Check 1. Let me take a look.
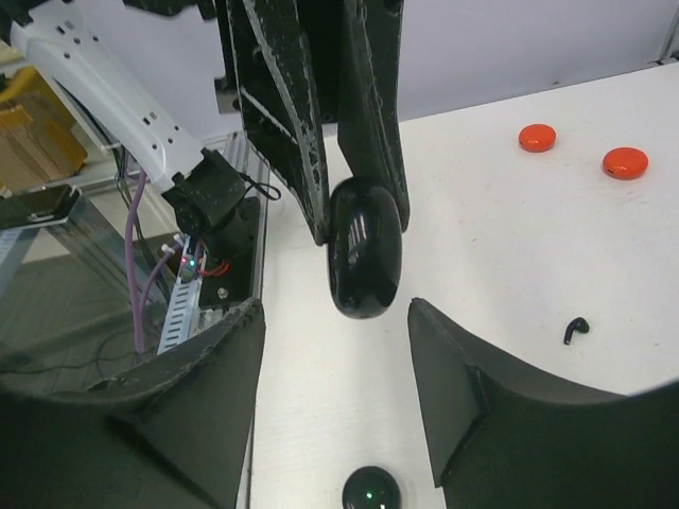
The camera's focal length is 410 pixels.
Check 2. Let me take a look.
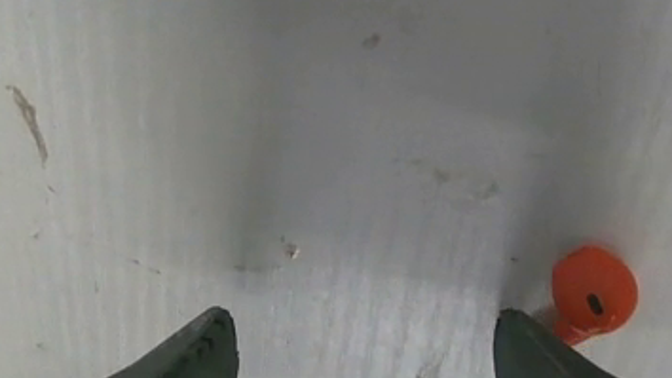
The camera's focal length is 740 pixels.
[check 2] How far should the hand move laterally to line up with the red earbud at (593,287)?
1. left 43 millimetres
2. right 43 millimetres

2. right 43 millimetres

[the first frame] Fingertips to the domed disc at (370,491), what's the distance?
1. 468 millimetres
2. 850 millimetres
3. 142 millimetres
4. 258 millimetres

4. 258 millimetres

